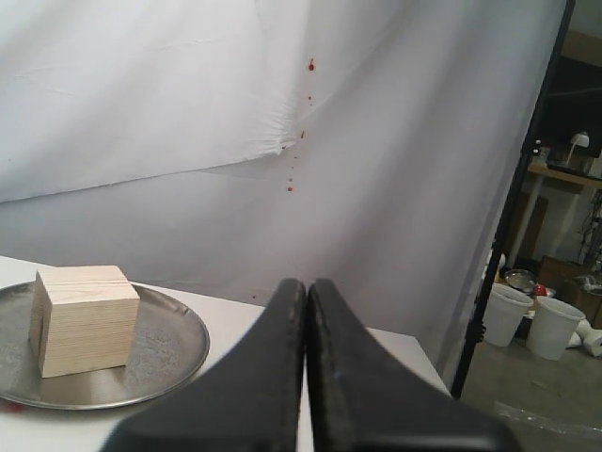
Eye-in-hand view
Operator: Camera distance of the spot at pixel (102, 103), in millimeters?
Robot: About 890mm.
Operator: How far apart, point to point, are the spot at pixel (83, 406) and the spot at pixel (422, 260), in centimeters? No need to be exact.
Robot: About 79cm.
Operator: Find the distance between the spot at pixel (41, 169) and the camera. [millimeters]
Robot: About 904mm.
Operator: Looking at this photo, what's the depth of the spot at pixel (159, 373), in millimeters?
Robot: About 501mm.
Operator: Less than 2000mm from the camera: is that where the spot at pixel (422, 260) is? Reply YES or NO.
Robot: YES.
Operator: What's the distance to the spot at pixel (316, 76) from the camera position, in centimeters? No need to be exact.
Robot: About 93cm.
